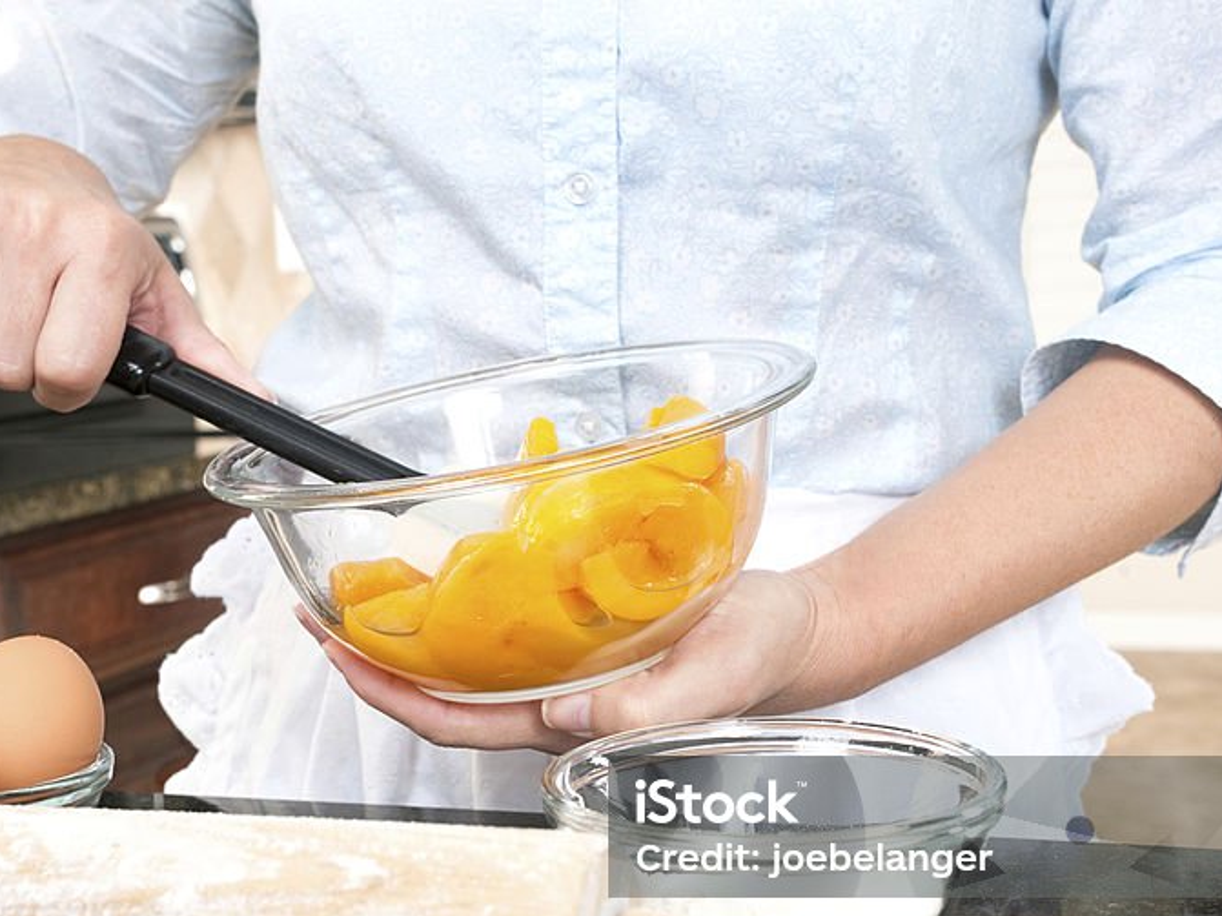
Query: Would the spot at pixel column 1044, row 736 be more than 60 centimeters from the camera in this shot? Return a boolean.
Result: True
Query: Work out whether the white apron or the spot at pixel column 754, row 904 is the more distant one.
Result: The white apron.
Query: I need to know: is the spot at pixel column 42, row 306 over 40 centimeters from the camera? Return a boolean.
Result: True
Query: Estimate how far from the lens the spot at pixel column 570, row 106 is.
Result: 87.3 centimeters.
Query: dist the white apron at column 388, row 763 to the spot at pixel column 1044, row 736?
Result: 21.6 centimeters.
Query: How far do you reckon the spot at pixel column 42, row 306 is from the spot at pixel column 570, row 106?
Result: 18.0 centimeters.
